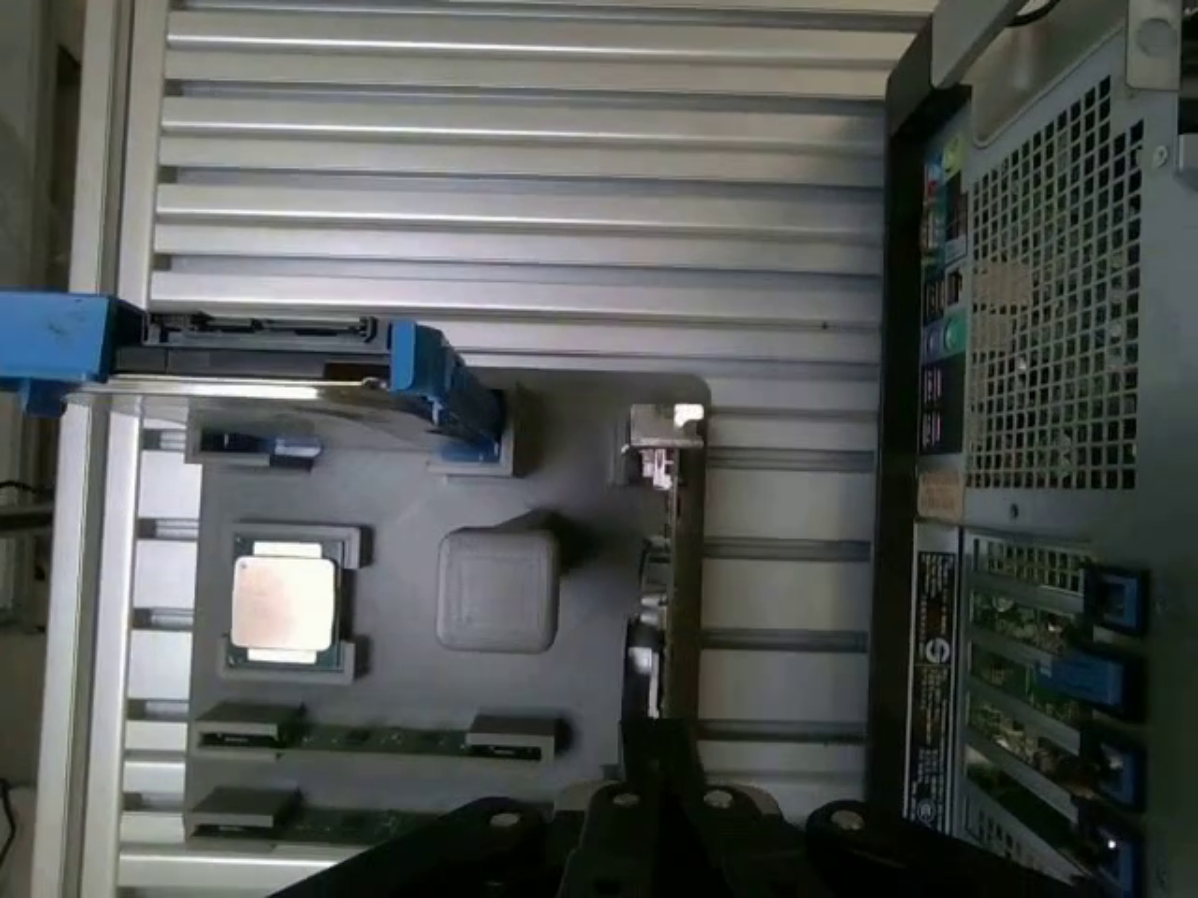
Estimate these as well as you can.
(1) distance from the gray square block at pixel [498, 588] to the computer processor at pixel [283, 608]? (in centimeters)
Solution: 16.3 centimetres
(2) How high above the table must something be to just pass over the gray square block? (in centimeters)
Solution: 14.4 centimetres
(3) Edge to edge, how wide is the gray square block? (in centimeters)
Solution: 2.8 centimetres
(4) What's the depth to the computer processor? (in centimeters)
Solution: 29.6 centimetres
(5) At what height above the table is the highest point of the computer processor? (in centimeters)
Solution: 2.3 centimetres
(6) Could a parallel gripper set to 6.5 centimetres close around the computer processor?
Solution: Yes
